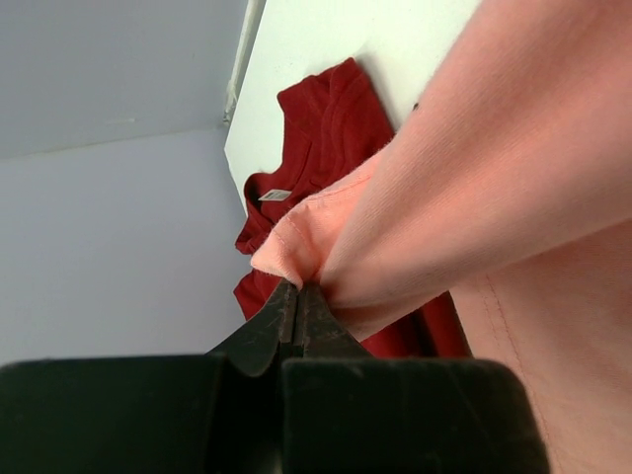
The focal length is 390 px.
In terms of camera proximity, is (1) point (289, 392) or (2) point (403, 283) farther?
(2) point (403, 283)

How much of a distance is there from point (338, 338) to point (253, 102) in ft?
0.97

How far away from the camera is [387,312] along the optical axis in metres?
0.14

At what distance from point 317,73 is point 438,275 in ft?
0.52

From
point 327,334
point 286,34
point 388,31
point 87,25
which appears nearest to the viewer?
point 327,334

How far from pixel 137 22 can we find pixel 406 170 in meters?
0.30

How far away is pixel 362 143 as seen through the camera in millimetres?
178

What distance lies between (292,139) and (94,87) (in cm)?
23.0

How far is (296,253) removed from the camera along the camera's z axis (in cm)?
13.8

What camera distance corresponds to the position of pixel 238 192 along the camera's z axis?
46.2 centimetres

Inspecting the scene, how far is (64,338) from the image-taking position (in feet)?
1.34

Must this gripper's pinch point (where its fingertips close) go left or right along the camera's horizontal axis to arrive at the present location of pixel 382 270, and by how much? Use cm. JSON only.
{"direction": "right", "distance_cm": 2.7}

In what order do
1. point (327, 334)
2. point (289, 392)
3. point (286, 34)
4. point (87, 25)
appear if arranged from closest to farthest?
point (289, 392)
point (327, 334)
point (286, 34)
point (87, 25)

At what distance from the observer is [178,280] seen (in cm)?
45.7

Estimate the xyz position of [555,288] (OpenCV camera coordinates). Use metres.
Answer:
(0.072, 0.014, 0.117)

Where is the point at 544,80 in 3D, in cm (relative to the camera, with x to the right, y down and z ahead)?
(5.2, -3.7, 8.7)

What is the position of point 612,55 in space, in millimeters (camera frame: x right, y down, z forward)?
(62, -39, 81)

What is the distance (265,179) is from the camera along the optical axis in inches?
13.86

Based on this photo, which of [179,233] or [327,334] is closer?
[327,334]

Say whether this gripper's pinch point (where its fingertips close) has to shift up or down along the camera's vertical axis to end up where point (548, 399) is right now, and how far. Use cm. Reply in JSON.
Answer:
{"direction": "down", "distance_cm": 3.9}

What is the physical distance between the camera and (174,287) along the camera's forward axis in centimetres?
45.4

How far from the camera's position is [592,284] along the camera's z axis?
4.23 inches

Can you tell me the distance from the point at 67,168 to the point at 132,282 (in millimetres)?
152

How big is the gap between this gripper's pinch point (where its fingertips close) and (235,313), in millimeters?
343

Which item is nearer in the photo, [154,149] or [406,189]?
[406,189]

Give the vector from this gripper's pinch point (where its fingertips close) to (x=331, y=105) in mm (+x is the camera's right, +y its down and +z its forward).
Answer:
(12, -81, 33)

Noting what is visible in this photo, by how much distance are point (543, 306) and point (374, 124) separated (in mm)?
102
